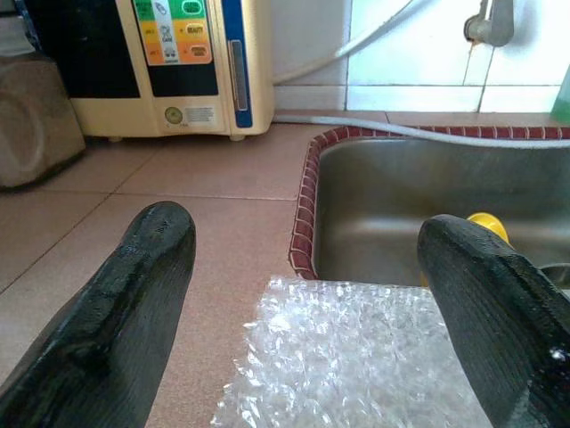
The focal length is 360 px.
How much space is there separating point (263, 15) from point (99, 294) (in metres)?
0.38

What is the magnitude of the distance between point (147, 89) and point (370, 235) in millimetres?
323

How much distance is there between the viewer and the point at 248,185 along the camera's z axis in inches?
13.58

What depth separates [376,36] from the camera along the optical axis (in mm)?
477

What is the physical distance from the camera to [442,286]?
0.09 metres

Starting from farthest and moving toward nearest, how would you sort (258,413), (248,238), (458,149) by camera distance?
(458,149) → (248,238) → (258,413)

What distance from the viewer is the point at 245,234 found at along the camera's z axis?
11.03 inches

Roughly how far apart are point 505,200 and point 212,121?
1.274 ft

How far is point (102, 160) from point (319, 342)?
1.144ft

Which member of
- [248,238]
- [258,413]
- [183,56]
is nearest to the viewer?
[258,413]

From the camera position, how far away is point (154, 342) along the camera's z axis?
2.87 inches

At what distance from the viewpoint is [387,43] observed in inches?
18.92

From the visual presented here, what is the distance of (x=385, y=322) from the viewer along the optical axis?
0.485 ft

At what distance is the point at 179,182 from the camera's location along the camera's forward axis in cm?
35.2

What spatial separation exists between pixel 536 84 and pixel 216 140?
43.9 cm

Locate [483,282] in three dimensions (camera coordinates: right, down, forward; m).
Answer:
(0.039, 0.014, 0.072)

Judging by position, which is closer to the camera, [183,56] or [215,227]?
[215,227]

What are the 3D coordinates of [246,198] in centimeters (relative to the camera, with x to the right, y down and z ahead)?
(-3.7, -1.3, 32.5)

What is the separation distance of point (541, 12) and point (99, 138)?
56.7 centimetres

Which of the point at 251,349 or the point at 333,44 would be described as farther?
the point at 333,44

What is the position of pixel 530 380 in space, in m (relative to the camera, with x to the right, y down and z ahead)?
(0.041, 0.028, 0.060)

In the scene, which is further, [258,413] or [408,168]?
[408,168]

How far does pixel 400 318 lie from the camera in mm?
149
